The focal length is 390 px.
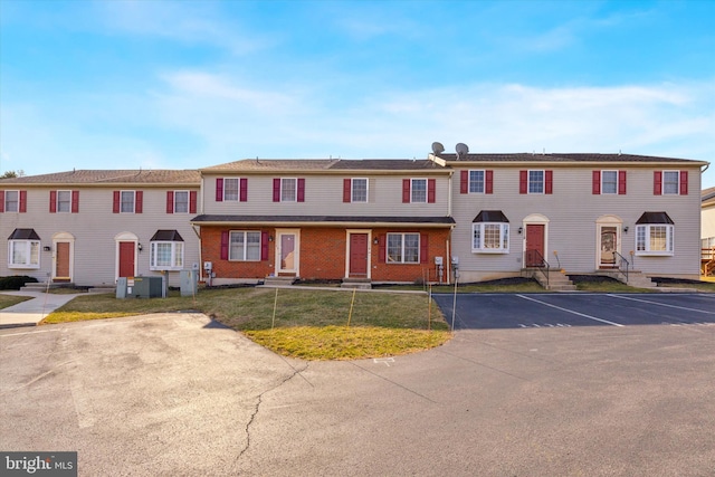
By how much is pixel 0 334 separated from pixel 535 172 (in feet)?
74.4

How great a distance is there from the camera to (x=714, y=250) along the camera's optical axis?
26.7 metres

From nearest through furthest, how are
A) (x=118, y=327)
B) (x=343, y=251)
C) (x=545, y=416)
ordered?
(x=545, y=416) → (x=118, y=327) → (x=343, y=251)

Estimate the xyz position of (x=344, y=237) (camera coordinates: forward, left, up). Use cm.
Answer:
(2044, 67, 6)

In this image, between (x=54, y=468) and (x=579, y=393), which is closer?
(x=54, y=468)

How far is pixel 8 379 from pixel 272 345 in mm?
4239

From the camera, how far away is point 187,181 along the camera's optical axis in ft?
73.8

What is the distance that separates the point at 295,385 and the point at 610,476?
3900 millimetres

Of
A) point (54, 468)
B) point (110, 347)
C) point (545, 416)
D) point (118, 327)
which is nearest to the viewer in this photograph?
point (54, 468)

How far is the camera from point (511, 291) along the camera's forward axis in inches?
680

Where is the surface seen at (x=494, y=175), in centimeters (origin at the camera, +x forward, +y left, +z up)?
(2117, -744, 340)

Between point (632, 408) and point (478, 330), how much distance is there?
15.6ft

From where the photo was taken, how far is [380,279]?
66.3 ft

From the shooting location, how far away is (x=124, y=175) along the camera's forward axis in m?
24.6

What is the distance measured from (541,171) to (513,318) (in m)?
13.1

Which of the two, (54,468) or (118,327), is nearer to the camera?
(54,468)

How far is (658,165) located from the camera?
20.5 m

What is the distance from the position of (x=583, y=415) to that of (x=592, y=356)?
292cm

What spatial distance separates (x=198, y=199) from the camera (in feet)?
73.1

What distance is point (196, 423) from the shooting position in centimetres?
445

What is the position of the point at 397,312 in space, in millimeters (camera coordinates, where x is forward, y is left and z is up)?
(11391, -1160, -2157)

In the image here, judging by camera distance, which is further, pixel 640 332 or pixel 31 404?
pixel 640 332

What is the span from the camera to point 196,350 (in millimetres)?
7949
